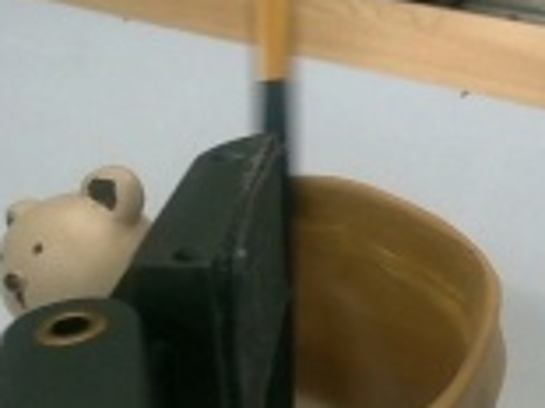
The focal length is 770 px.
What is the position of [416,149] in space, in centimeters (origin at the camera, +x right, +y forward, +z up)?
(5.7, 29.4, 2.1)

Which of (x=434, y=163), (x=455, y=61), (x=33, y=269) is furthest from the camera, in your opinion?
(x=455, y=61)

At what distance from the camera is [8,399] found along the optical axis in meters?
0.064

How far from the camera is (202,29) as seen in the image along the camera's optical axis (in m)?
0.446

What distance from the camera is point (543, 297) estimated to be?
0.740ft

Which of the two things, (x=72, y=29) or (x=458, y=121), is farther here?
(x=72, y=29)

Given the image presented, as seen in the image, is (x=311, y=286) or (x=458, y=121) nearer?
(x=311, y=286)

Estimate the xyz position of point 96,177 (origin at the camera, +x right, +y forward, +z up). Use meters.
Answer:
(-0.027, 0.128, 0.004)

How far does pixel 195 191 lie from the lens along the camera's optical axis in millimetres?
90

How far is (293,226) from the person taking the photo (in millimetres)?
168

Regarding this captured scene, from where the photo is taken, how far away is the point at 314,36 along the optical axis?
41.4 cm

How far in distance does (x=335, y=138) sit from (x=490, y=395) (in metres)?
0.190

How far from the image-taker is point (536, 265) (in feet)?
0.772

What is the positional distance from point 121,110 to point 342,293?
208mm

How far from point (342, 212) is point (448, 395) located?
0.057 metres

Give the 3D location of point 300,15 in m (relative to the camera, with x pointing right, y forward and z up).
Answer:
(0.018, 0.437, 0.106)

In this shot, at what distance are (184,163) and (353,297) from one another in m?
0.156

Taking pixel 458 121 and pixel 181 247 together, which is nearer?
pixel 181 247

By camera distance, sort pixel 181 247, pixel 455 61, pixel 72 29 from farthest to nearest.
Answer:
pixel 72 29 → pixel 455 61 → pixel 181 247

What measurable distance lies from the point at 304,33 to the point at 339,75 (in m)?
0.081

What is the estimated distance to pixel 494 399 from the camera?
136 millimetres

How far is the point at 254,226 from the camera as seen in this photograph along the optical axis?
0.282ft

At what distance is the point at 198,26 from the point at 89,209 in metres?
0.338
